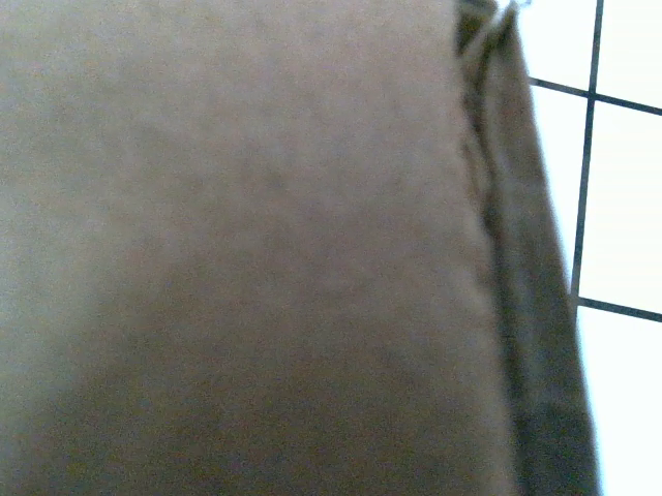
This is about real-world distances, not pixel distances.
(1) How far is pixel column 506, row 80 to pixel column 363, row 411? A rough figure will do. Use a full sentence.
Solution: Going straight from pixel column 506, row 80 to pixel column 363, row 411 covers 179 mm.
(2) Between pixel column 284, row 427 and pixel column 506, row 80, what's closest to the camera? Use a full sentence.
Solution: Comparing pixel column 284, row 427 with pixel column 506, row 80, the nearer to the camera is pixel column 284, row 427.
(3) Depth-wise, which is further back, pixel column 657, row 142 or pixel column 363, row 411? Use a full sentence.
Solution: In this photo, of pixel column 657, row 142 and pixel column 363, row 411, the more distant one is pixel column 657, row 142.
(4) As seen in the photo, which lies farther from the camera: pixel column 500, row 75 or pixel column 297, row 440? Use a full sentence.
Solution: Of the two, pixel column 500, row 75 and pixel column 297, row 440, the farther is pixel column 500, row 75.
(5) 70 mm: is pixel column 587, row 297 farther than that from the camera? Answer yes or no.
Solution: Yes
(6) Pixel column 657, row 142 and pixel column 284, row 427: distance? A rough figure will do. Use a full sentence.
Solution: As the crow flies, pixel column 657, row 142 to pixel column 284, row 427 is 223 mm.
